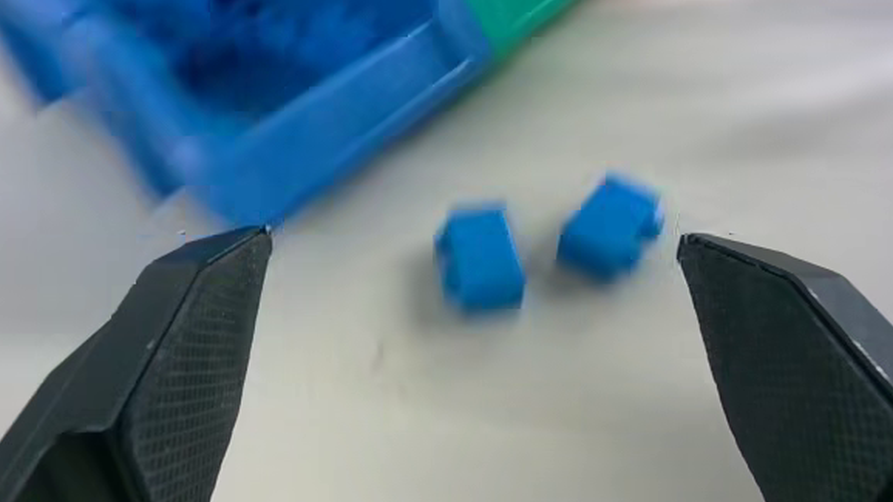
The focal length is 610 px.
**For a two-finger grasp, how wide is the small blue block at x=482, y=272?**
24 mm

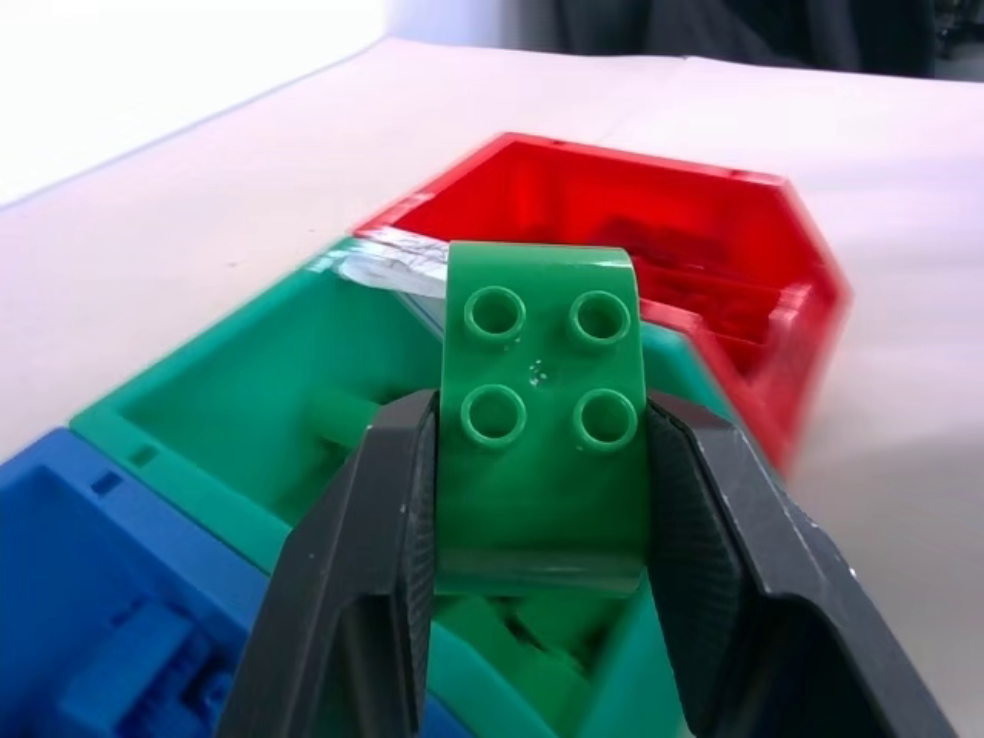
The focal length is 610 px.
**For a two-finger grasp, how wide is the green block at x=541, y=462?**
30 mm

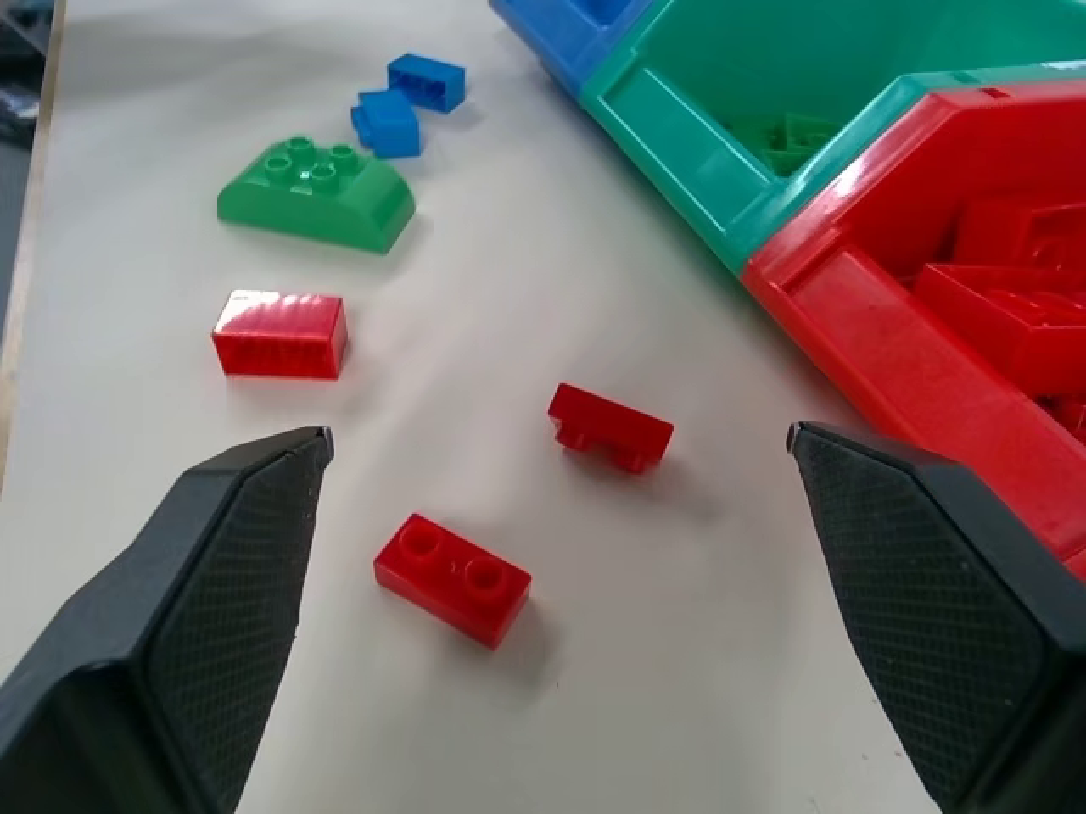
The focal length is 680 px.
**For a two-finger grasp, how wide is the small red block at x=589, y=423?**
13 mm

